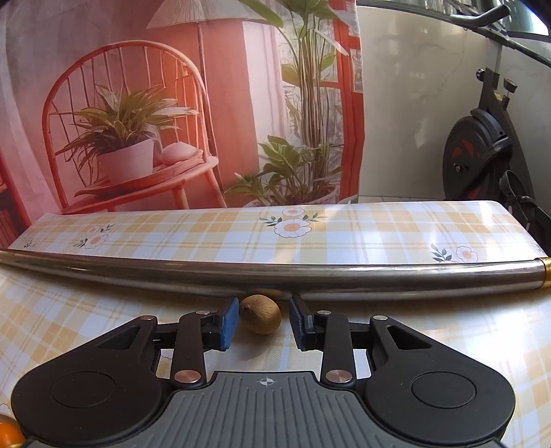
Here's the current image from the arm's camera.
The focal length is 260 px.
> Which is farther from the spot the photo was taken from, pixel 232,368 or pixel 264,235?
pixel 264,235
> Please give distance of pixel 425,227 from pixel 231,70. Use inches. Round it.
21
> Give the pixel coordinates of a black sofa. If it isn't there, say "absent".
absent
